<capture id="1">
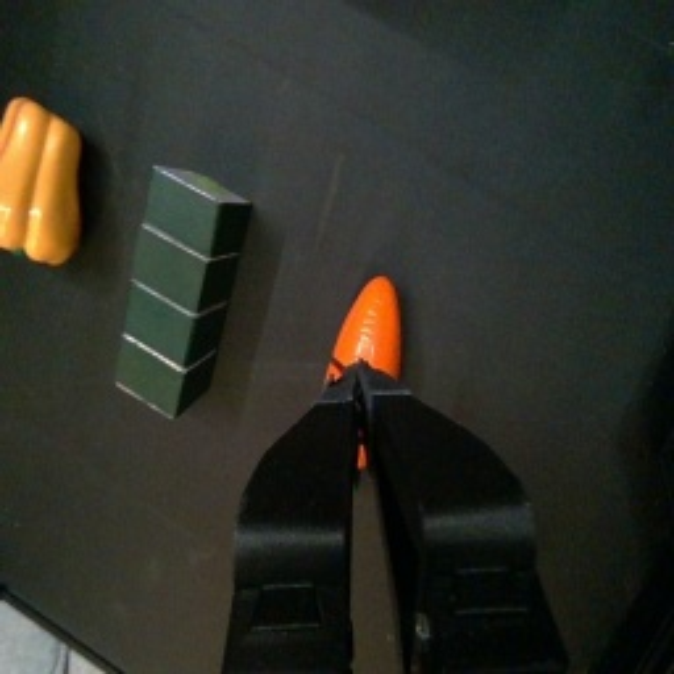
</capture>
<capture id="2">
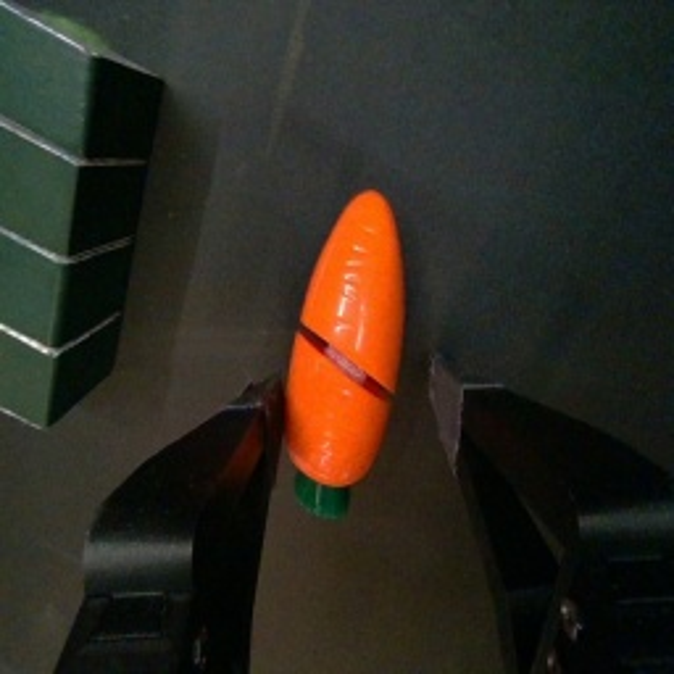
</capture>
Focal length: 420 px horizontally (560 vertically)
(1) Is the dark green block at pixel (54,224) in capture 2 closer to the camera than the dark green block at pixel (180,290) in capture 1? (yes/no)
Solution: yes
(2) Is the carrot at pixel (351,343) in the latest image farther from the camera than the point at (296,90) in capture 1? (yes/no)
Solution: no
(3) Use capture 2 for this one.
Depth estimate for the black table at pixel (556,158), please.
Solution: about 13.2 cm
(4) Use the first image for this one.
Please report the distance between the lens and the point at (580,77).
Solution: about 17.7 cm
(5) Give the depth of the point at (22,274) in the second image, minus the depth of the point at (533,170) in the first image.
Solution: -7.1 cm
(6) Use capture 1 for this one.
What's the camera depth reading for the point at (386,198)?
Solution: about 20.4 cm
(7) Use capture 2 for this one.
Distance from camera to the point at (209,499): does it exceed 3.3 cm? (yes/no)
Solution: yes
